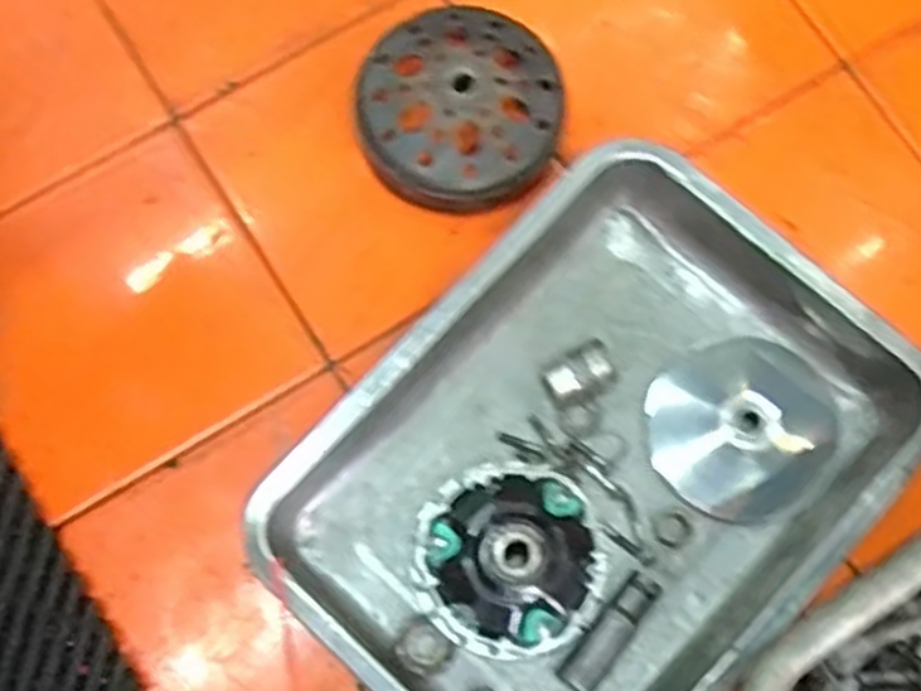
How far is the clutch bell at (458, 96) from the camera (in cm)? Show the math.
Opposite edges: (353, 108), (564, 108)
Actual size ~ 13.3 cm
Size in pixels = 564 - 353 = 211 px
Focal length ~ 940 px
Depth = focal length * actual size / size in pixels = 940 * 13.3 / 211 = 59.3 cm
